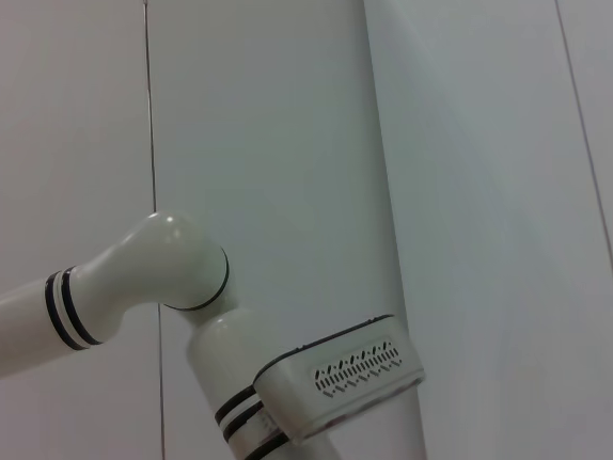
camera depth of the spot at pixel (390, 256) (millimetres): 1038
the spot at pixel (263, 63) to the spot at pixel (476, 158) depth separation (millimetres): 219
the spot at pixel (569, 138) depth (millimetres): 672
